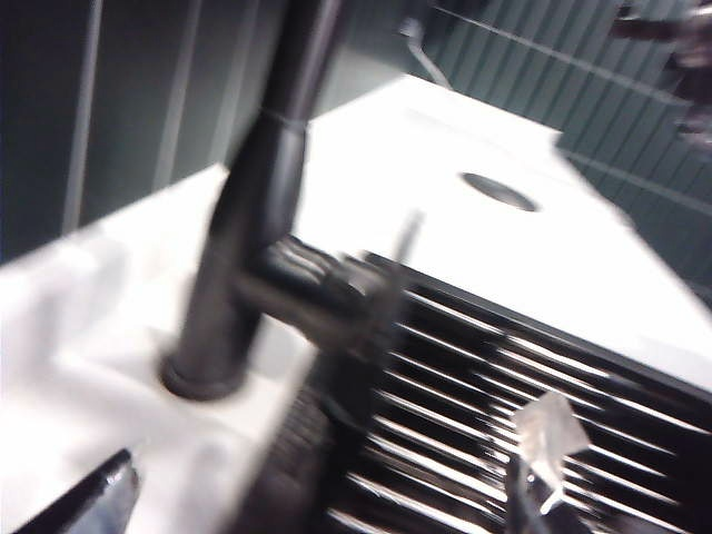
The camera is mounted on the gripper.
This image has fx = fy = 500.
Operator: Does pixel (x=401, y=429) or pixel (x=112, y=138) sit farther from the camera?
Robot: pixel (x=401, y=429)
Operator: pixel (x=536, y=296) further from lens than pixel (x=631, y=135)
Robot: no
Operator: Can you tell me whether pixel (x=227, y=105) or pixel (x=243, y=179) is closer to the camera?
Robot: pixel (x=243, y=179)
